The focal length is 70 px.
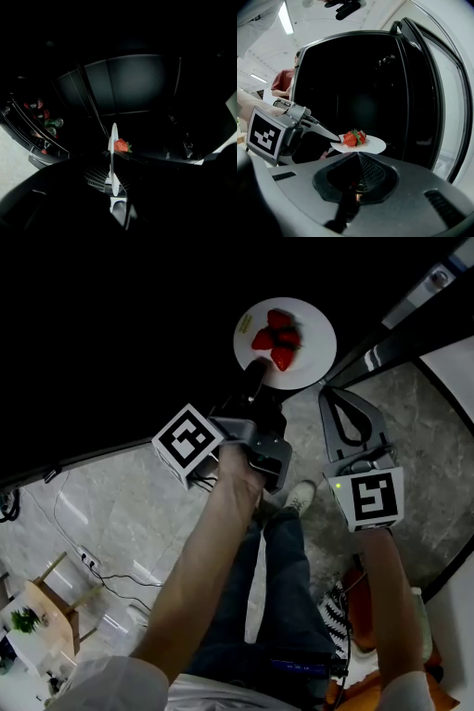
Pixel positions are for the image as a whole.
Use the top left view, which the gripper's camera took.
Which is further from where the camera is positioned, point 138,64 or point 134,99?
point 134,99

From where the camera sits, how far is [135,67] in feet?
0.86

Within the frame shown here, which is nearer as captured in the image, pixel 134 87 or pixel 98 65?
pixel 98 65

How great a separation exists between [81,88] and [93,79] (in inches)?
3.03

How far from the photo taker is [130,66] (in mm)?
260

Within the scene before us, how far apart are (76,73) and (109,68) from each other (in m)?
0.15

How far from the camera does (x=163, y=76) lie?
0.28m

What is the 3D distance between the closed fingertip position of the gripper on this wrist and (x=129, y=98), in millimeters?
309

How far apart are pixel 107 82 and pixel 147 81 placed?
0.19 meters

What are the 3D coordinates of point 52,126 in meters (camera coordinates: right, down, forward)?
(-0.339, 0.041, 0.270)

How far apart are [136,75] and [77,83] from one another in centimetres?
28.0

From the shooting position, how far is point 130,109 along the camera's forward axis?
16.42 inches

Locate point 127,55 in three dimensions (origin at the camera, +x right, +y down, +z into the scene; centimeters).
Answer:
(4.5, -25.6, 22.8)

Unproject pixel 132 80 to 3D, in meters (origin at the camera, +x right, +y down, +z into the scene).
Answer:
(0.069, -0.177, 0.303)

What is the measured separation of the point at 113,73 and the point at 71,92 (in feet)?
0.80

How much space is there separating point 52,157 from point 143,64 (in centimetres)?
61.9

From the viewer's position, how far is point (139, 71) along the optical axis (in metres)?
0.28

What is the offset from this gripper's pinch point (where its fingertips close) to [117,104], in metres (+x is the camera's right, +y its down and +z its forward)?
(0.000, -0.132, 0.279)

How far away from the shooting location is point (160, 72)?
0.27 metres

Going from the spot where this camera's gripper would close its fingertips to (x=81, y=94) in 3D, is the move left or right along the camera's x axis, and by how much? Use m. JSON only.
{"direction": "left", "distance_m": 0.191}

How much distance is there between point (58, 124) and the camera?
293mm

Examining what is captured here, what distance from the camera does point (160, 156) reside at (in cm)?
21.5

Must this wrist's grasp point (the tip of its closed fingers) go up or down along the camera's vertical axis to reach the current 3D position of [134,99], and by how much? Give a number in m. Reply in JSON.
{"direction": "up", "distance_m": 0.154}

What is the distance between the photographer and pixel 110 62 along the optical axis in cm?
24.4
